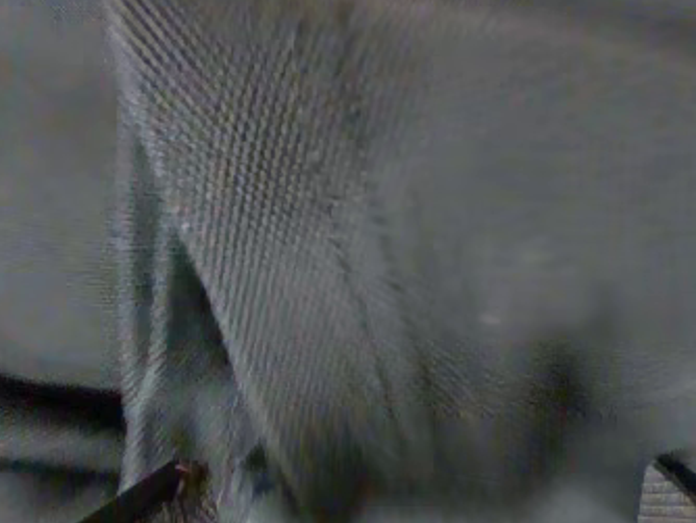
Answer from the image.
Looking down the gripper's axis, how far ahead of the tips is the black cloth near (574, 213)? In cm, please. 4.0
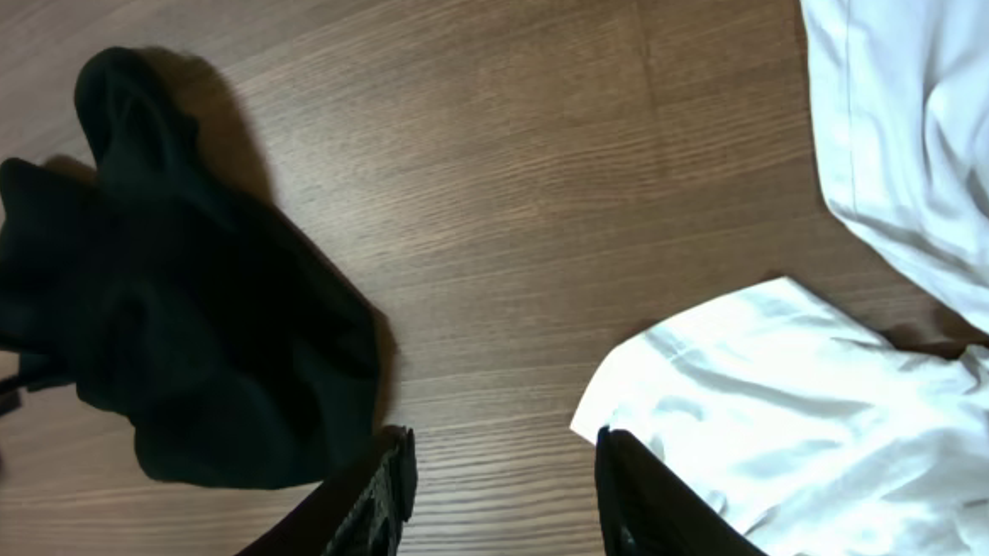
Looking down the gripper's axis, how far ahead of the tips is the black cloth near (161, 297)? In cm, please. 23.7
